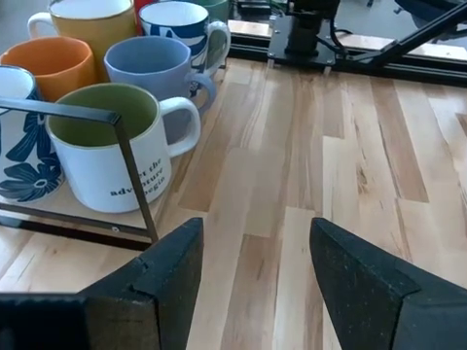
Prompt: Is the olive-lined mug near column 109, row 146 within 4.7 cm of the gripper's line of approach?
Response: nope

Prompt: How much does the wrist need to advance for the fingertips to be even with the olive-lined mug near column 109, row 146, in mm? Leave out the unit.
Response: 137

